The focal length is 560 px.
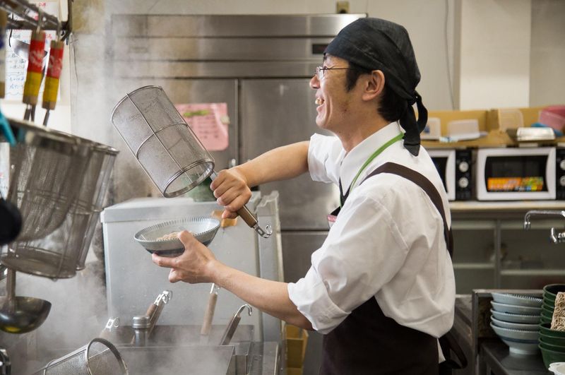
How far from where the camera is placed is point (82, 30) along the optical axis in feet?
8.27

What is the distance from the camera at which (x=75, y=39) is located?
8.09ft

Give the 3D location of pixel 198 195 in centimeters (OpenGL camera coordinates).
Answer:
(-30, -3, -196)

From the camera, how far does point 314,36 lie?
3.74 m

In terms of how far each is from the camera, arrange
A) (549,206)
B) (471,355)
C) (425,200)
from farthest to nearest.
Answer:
1. (549,206)
2. (471,355)
3. (425,200)

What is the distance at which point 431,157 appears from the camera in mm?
3779

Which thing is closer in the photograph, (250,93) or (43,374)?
(43,374)

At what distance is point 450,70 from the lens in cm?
466

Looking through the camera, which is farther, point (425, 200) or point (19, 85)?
point (19, 85)

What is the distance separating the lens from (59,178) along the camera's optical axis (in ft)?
2.64

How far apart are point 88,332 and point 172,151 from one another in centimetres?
91

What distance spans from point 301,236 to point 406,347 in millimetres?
2466

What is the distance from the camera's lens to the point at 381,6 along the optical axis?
4621 mm

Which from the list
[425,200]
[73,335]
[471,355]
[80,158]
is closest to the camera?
[80,158]

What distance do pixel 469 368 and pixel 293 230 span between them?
1.77m

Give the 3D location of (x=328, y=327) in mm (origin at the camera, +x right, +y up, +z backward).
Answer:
(103, -313, -1242)

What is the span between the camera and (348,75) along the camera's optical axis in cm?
134

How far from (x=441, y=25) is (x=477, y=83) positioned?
23.7 inches

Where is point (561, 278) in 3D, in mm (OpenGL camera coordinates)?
(1908, -622, -3795)

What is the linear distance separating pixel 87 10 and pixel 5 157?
6.30ft

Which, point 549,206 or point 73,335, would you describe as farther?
point 549,206

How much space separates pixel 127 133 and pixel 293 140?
101 inches

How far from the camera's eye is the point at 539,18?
4.65 m
